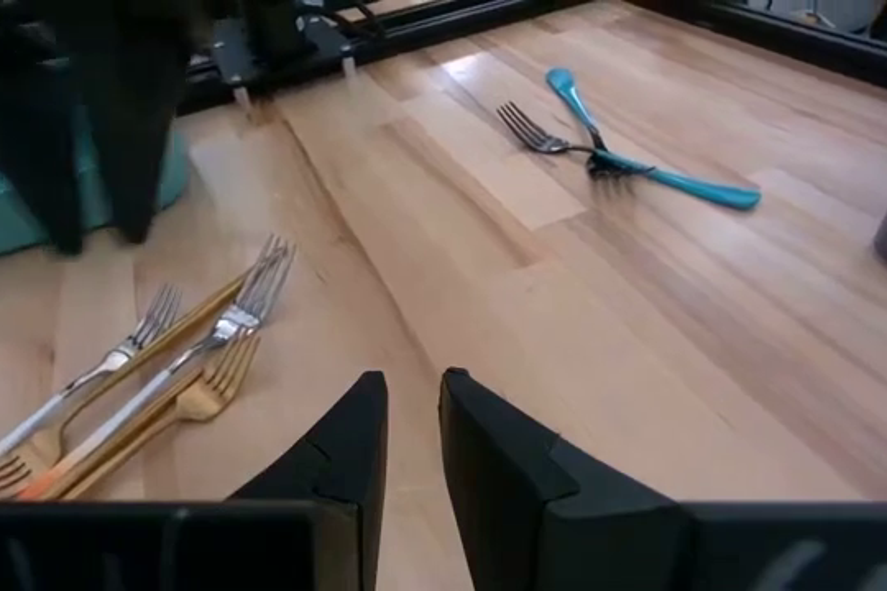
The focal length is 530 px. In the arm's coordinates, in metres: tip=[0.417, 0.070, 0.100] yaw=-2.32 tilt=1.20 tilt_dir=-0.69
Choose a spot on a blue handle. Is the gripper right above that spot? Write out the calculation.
Blue handle: pixel (738, 197)
Going straight down, the gripper lands at: (448, 590)
Error right in the picture ≈ 0.190 m
Error up in the picture ≈ 0.200 m
Picture right, in the arm's axes = (cos(yaw), sin(yaw)) = (cos(-2.32), sin(-2.32)) = (-0.681, -0.732)
Picture up, in the arm's axes = (-sin(yaw), cos(yaw)) = (0.732, -0.681)
Move = error right × picture right + error up × picture up = 0.190 × (-0.681, -0.732) + 0.200 × (0.732, -0.681) = (0.017, -0.275) m
Goal = tip + move = (0.417, 0.070) + (0.017, -0.275) = (0.434, -0.205) m
Length of the move = √(0.017² + (-0.275)²) = 0.276 m
Lined up (within 0.02 m)? 0.276 ≥ 0.02, so no
